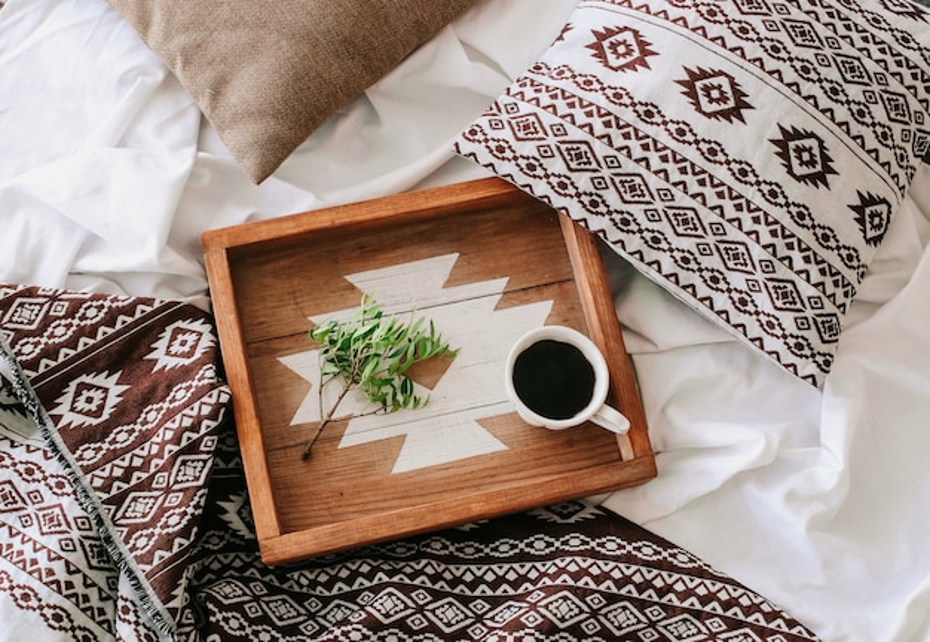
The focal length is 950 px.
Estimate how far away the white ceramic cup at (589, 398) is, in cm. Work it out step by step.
Edges: (514, 345), (627, 432)
Physical size ≈ 14.0 cm
Size in the image = √((627 − 514)² + (432 − 345)²) = 143 px
Depth = focal length × physical size / size in the image = 950 × 14.0 / 143 = 93.0 cm
